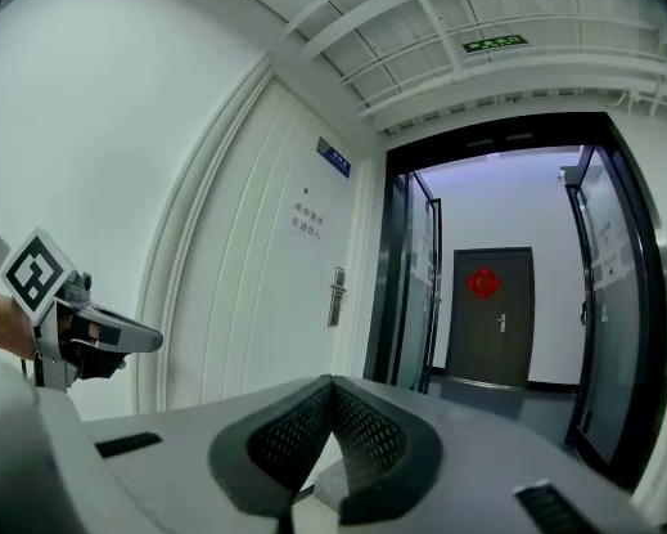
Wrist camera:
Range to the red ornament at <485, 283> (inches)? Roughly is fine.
roughly 99 inches
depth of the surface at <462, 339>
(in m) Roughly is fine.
roughly 2.48 metres
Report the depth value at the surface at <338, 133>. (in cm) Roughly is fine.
roughly 105 centimetres
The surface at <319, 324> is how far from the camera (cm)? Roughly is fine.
roughly 89 centimetres
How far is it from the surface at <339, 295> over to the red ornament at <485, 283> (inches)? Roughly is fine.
roughly 108 inches
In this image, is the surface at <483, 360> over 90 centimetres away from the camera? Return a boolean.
true
